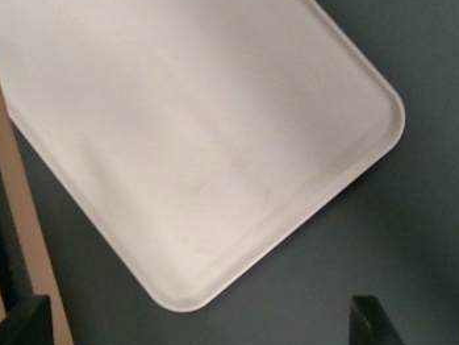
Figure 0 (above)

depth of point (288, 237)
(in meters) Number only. 0.446
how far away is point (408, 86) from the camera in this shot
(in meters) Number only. 0.435
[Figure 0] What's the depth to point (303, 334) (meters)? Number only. 0.448
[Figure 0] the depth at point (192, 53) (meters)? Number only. 0.447
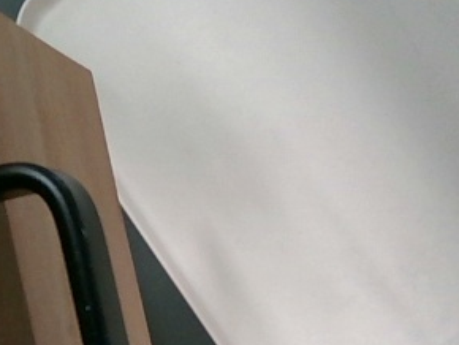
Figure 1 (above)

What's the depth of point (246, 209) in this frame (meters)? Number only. 0.414
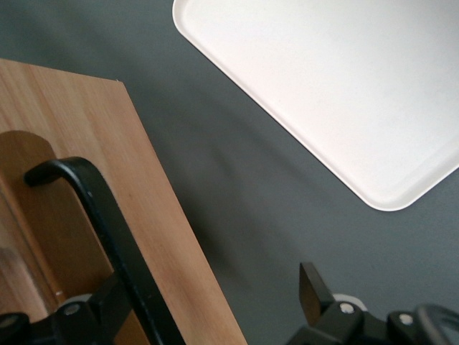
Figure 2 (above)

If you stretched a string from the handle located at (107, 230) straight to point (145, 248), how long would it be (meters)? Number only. 0.083
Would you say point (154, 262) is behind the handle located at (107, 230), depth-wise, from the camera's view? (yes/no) Yes.
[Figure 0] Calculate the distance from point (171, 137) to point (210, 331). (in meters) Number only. 0.172
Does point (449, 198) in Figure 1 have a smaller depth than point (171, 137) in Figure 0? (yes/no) Yes.
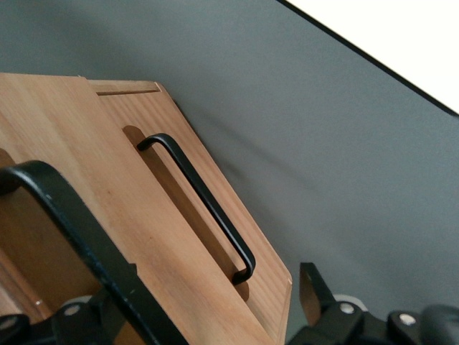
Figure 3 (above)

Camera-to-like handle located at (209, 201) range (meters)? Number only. 0.256
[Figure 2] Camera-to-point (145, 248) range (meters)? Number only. 0.183
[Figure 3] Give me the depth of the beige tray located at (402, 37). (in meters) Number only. 0.285
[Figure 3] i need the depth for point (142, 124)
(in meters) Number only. 0.294
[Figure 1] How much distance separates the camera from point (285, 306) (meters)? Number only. 0.399
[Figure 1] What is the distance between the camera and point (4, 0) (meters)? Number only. 0.481
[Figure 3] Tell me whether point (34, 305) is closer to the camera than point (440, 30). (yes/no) Yes.
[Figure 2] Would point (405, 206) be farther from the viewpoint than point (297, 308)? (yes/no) No.
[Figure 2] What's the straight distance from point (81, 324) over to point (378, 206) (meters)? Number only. 0.332
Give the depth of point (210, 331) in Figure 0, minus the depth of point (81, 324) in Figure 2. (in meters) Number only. 0.368
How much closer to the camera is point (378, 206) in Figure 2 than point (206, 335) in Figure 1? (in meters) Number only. 0.080
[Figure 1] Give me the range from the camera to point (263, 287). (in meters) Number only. 0.405
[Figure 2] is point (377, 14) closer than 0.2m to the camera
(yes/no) No.
